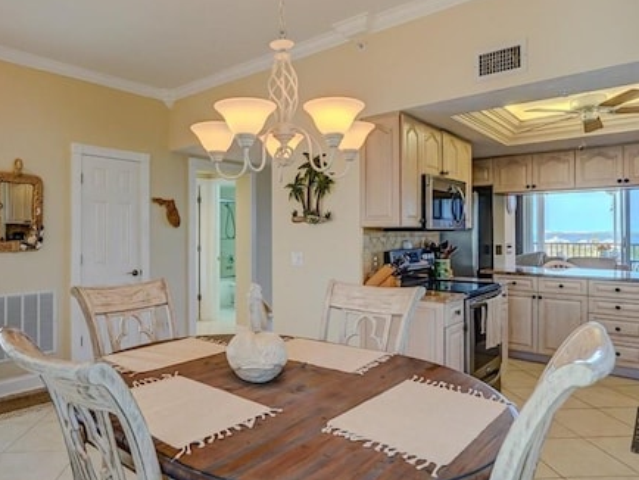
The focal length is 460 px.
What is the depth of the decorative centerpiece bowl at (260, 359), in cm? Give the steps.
Edge pixels: (226, 355), (287, 355)
Real span ≈ 20.9 cm
Span in pixels = 287 − 226 = 61 px
Distance from the camera = focal length × real span / span in pixels = 460 × 20.9 / 61 = 157.6 cm
